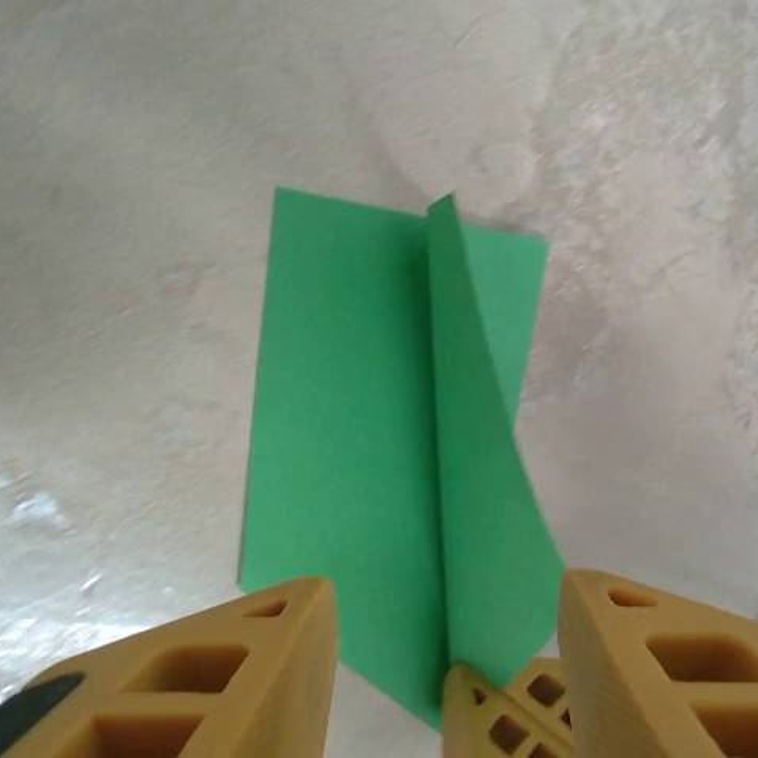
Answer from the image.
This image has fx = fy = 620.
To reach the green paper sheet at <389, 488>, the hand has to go left.
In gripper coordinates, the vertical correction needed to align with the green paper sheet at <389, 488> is 4.0 cm down.
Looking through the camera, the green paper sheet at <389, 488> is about 18.6 cm away.
